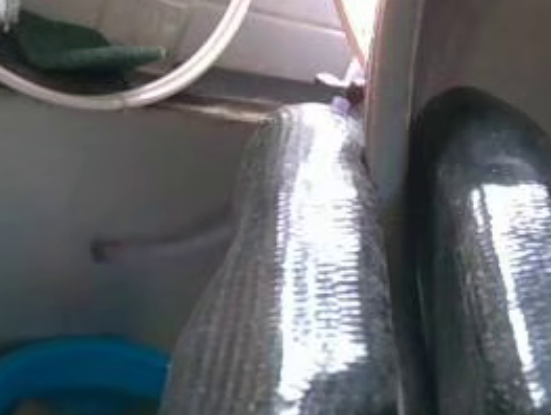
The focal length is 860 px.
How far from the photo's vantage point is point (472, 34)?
0.109 meters

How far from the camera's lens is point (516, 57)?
4.47 inches

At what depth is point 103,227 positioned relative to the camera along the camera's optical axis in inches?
20.56

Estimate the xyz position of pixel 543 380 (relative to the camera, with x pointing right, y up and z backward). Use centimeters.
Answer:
(1.6, -1.1, -5.2)

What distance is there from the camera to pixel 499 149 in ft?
0.228

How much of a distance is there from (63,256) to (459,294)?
1.569 ft

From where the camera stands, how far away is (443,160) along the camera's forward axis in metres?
0.071

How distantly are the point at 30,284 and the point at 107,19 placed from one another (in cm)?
16.4

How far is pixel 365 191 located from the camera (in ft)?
0.215

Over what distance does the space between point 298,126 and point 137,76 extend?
43.0 cm

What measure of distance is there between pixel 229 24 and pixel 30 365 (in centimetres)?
23.8

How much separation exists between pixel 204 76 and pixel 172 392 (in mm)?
486

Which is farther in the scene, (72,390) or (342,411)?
(72,390)

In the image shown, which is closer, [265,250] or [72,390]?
[265,250]

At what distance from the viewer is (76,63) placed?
0.448 meters

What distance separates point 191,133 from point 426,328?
1.511ft

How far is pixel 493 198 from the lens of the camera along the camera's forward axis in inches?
2.53

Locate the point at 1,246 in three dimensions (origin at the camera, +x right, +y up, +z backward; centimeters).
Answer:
(-15.6, -2.1, -49.3)

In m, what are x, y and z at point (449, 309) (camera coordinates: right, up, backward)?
(0.013, -0.007, -0.062)

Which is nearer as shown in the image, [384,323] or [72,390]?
[384,323]

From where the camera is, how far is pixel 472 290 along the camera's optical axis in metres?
0.059
